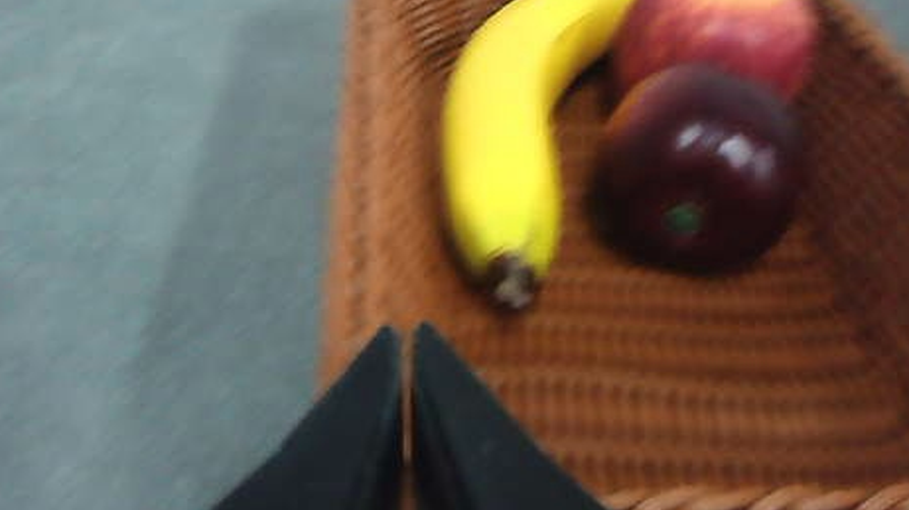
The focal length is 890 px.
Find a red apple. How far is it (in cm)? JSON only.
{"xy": [718, 16], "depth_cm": 31.0}
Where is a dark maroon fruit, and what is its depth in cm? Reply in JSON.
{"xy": [699, 166], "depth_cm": 26.7}
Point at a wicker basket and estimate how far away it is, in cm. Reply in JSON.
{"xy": [866, 255], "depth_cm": 28.3}
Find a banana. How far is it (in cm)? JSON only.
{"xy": [509, 117], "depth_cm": 29.1}
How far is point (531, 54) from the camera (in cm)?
32.4
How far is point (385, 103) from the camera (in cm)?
28.1
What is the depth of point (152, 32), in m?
0.428
